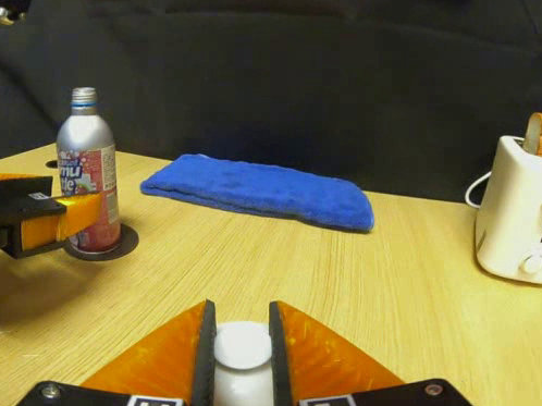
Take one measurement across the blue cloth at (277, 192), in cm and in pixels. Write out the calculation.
Physical size ≈ 36.6 cm
Edge pixels: (156, 172), (371, 208)
Size in pixels = sqrt((371 - 156)^2 + (208 - 172)^2) = 218 px
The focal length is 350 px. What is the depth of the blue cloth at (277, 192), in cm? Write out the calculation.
Distance from the camera = focal length * physical size / size in pixels = 350 * 36.6 / 218 = 58.8 cm
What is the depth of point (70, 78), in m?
0.767
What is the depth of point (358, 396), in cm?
6.8
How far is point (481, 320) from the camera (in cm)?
25.1
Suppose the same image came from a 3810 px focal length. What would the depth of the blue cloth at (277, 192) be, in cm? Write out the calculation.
Distance from the camera = focal length * physical size / size in pixels = 3810 * 36.6 / 218 = 639.7 cm
